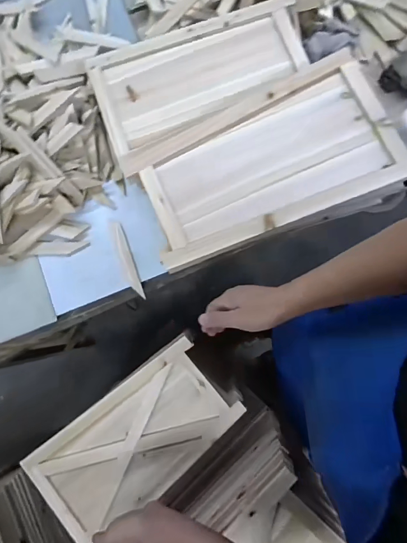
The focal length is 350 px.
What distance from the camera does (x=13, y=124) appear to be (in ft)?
2.256

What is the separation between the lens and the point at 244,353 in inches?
56.26

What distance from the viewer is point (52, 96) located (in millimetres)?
723

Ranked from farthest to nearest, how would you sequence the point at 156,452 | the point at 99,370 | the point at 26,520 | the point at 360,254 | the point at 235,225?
the point at 99,370, the point at 26,520, the point at 156,452, the point at 235,225, the point at 360,254

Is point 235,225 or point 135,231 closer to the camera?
point 235,225

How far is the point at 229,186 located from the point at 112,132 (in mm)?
293

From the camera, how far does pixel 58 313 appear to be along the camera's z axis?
788 mm

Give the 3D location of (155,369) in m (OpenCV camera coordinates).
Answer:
(-0.107, 0.216, 0.787)

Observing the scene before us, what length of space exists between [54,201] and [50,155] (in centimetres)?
9.7

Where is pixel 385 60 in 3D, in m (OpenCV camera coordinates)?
(0.416, -0.480, 0.780)

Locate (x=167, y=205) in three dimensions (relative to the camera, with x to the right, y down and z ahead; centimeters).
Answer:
(-6.2, -11.5, 60.2)

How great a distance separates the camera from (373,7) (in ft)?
2.495

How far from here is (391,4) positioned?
2.462 ft

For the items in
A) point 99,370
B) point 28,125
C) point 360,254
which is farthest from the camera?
point 99,370

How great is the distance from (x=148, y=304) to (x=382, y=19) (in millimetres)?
1137

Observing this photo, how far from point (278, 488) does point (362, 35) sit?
0.957 m

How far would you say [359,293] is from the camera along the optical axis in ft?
1.413

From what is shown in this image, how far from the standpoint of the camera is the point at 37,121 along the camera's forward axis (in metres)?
0.710

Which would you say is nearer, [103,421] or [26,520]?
[103,421]

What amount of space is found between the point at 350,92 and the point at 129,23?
570mm

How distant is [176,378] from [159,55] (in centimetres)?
68.8

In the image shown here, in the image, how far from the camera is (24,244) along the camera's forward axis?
0.782 meters
